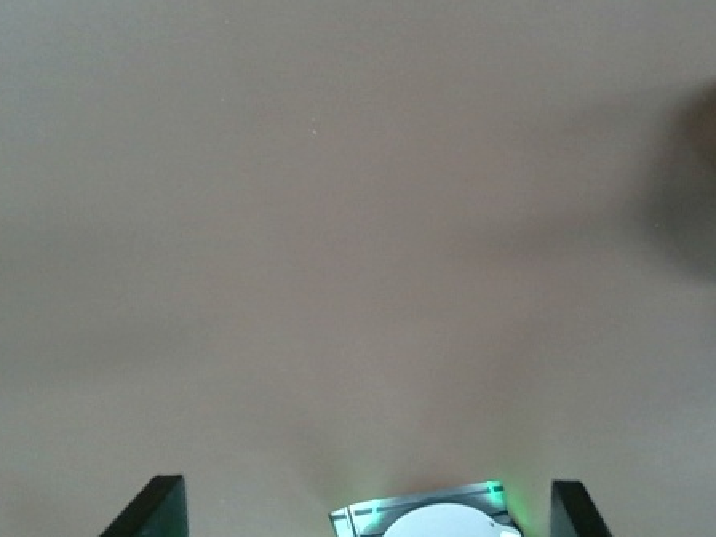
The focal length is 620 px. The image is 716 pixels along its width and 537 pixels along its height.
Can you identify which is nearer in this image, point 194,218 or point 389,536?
point 194,218

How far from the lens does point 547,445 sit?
0.648 meters

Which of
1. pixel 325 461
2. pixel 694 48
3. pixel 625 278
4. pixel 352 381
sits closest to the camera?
pixel 694 48

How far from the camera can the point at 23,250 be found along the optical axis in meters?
0.563

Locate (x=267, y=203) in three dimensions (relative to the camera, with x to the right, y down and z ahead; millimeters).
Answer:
(-77, -56, 543)

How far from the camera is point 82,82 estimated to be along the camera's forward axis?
505 mm

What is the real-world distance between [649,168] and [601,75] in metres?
0.096

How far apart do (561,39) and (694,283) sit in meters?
0.270

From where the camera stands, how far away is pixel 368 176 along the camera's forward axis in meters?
0.532

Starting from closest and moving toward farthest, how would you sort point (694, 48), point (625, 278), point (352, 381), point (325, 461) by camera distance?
point (694, 48) < point (625, 278) < point (352, 381) < point (325, 461)

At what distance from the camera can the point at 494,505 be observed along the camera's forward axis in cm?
68.4

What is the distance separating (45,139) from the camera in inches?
20.61

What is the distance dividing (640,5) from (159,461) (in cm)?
62.1

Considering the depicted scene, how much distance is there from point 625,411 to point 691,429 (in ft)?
0.272

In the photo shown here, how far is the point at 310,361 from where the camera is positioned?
607mm

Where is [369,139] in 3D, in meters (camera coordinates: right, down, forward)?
(0.011, -0.108, 0.519)

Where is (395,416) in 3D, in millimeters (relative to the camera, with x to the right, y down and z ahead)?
(39, 152, 634)

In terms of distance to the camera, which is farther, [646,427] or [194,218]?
[646,427]

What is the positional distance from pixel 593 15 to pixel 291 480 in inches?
21.07

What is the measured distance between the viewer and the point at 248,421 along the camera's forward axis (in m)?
0.636

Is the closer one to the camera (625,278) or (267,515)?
(625,278)

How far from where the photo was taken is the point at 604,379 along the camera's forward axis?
61.4 cm

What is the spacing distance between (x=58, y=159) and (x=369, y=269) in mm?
275
